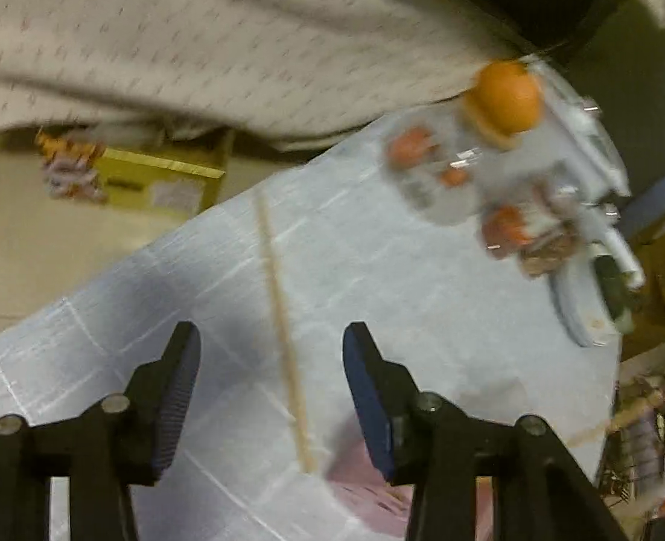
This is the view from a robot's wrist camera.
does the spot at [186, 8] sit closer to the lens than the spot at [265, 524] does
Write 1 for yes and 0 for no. 0
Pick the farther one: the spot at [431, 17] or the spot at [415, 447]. The spot at [431, 17].
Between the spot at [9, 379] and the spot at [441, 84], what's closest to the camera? The spot at [9, 379].
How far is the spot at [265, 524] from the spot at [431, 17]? About 62 cm.
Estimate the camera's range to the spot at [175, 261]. About 26 cm.
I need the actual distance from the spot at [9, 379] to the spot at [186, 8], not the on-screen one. About 43 cm.
